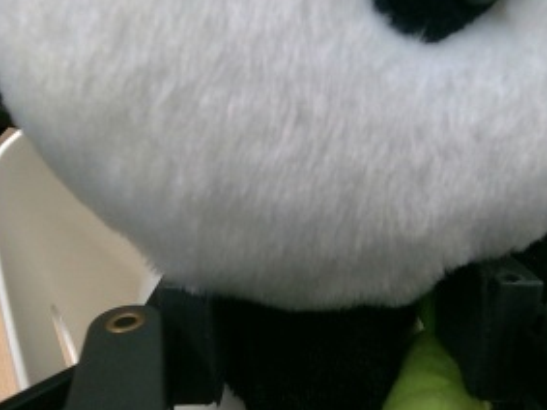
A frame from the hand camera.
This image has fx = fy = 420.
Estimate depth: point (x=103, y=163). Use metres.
0.069 m.
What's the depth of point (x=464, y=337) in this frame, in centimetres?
7.3 cm.
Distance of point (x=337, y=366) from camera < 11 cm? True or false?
True.
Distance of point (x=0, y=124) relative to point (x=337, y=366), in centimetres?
30.2 cm.
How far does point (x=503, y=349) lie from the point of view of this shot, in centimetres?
6.9 cm.
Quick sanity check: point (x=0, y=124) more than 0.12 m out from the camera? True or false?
True.
